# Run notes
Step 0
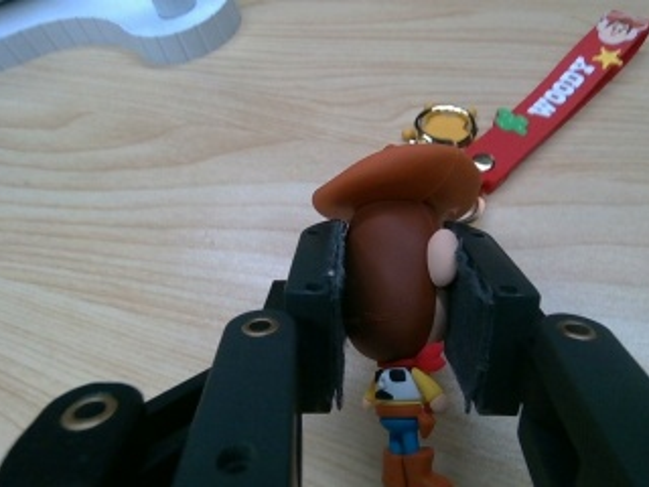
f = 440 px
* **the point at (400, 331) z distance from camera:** 3.5 inches
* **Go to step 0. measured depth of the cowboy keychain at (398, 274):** 3.6 inches
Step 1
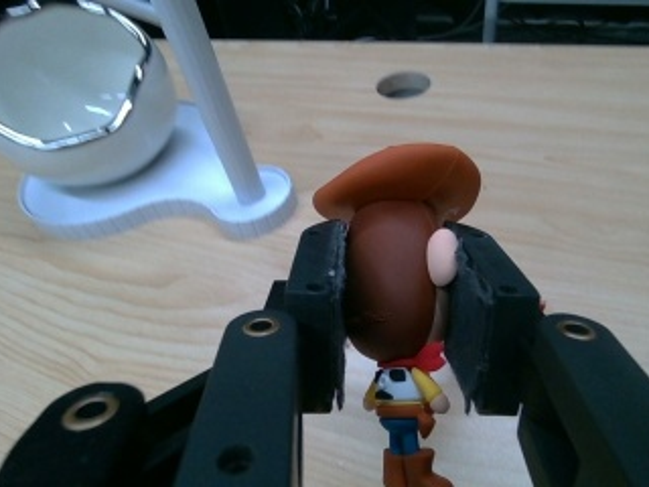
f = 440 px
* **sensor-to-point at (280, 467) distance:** 1.8 inches
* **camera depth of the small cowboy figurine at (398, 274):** 3.6 inches
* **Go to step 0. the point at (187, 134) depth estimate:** 7.6 inches
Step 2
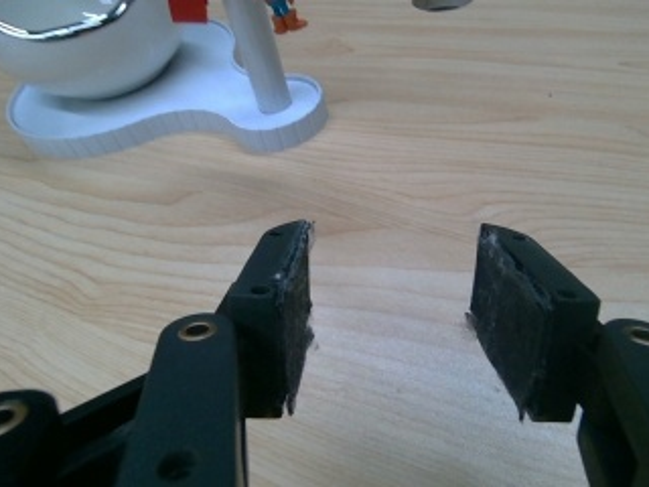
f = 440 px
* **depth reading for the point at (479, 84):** 10.3 inches
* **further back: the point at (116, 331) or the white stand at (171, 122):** the white stand at (171, 122)
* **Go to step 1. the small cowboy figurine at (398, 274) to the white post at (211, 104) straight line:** 8.0 inches
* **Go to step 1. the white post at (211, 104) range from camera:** 10.1 inches
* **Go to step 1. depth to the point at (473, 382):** 3.1 inches
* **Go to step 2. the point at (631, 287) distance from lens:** 6.2 inches
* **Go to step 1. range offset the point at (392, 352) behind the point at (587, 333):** 1.0 inches
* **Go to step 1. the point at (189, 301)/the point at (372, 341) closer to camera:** the point at (372, 341)
